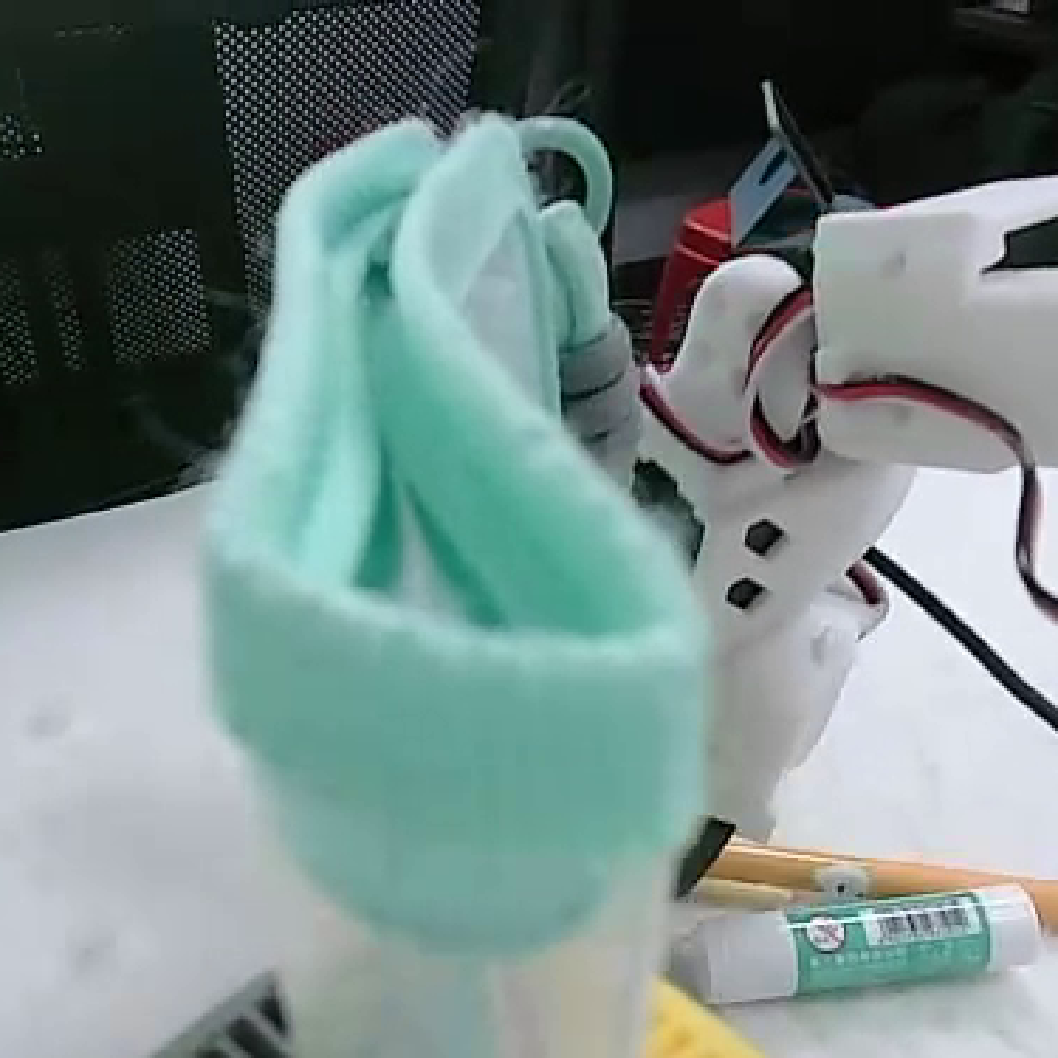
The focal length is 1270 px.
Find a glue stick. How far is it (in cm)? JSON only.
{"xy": [746, 957], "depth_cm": 29.9}
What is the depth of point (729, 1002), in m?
0.30
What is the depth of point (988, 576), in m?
0.42
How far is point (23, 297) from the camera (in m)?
0.57
